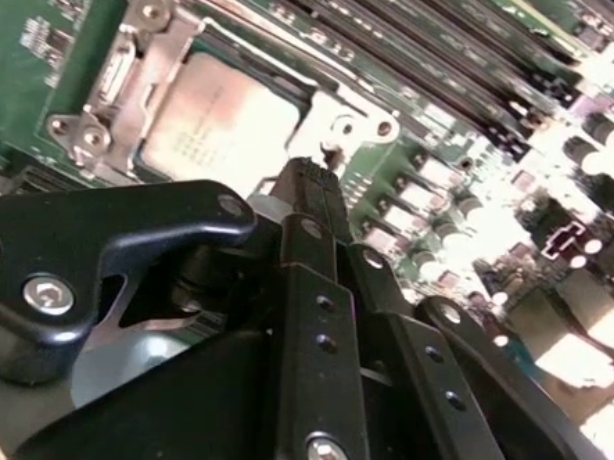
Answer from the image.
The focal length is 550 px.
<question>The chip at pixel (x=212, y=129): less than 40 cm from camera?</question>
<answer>Yep</answer>
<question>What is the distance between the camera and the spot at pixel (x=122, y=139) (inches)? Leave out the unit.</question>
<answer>6.9</answer>
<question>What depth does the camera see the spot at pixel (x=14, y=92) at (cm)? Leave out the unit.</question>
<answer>17.2</answer>
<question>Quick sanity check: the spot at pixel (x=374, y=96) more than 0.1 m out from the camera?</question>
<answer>Yep</answer>
